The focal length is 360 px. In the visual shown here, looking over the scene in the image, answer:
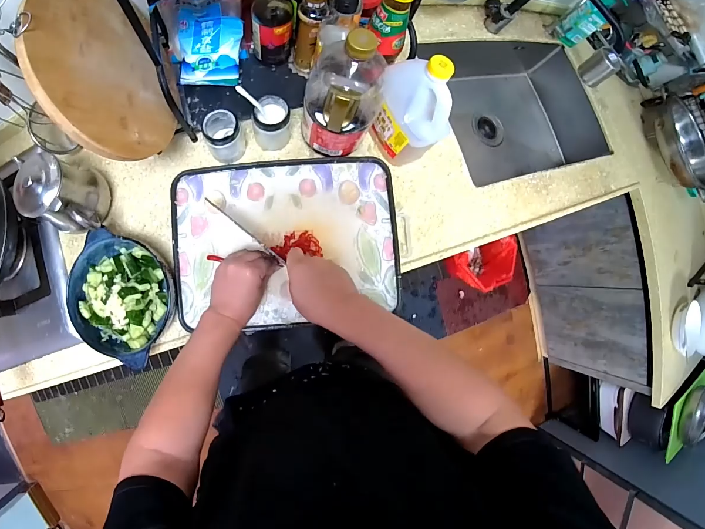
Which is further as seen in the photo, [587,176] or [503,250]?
[503,250]

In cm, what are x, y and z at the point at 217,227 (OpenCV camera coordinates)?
(-23.1, -6.6, 59.1)

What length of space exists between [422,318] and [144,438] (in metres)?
1.36

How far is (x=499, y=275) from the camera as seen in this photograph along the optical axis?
135.9cm

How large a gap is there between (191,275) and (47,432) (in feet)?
4.93

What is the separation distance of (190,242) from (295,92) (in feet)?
1.09

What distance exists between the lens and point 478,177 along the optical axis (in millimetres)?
926

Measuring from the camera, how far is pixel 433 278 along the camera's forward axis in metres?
1.55

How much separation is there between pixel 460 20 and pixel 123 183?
2.827 ft

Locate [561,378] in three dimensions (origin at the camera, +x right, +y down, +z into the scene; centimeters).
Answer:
(109.6, 54.7, 156.8)

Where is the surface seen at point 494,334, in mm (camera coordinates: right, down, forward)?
(698, 322, 1633)

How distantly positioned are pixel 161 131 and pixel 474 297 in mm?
1460

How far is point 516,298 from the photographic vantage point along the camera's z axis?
171.8 centimetres

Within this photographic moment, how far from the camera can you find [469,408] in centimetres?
35.2

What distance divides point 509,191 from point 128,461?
814mm

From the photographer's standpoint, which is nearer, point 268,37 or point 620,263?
point 268,37

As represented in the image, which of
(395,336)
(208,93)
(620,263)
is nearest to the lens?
(395,336)

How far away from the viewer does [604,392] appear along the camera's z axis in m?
1.30

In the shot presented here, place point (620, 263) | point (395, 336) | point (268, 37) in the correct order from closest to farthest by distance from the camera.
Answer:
point (395, 336)
point (268, 37)
point (620, 263)

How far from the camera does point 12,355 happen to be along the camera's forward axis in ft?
1.62

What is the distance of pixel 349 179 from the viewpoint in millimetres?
637

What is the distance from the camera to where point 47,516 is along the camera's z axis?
97.0 cm

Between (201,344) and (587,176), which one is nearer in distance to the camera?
(201,344)
